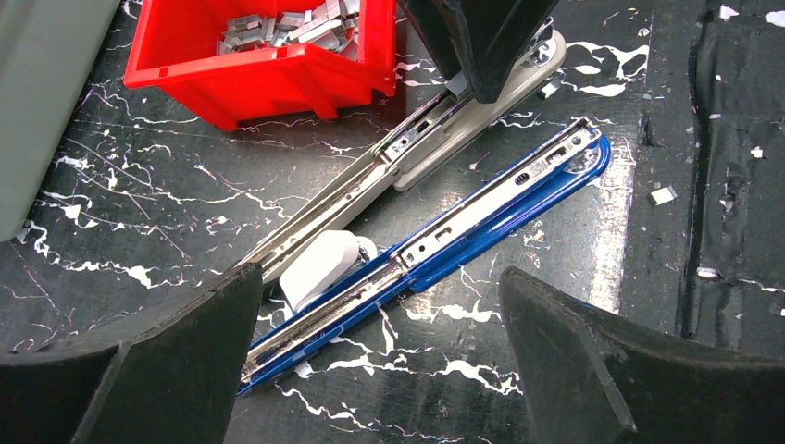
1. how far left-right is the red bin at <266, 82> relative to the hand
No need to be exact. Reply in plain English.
To be in line with the red bin at <266, 82>, the fingertips should slide 8 cm to the left.
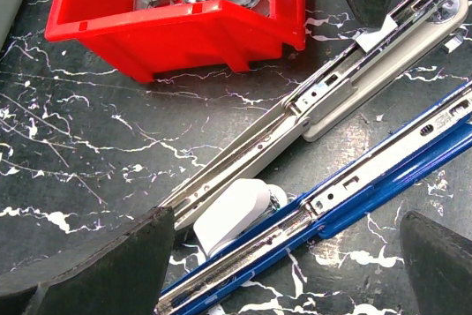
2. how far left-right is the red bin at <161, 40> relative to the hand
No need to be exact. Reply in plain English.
To be in line with the red bin at <161, 40>, the fingertips should slide 9 cm to the left.
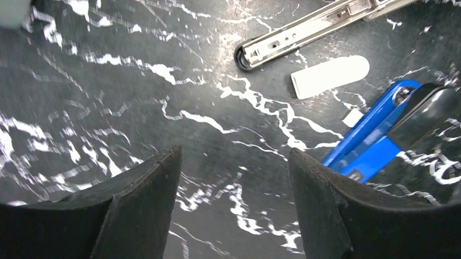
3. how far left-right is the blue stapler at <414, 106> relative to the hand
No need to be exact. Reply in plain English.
To be in line with the blue stapler at <414, 106>, the fingertips should slide 15 cm to the right.
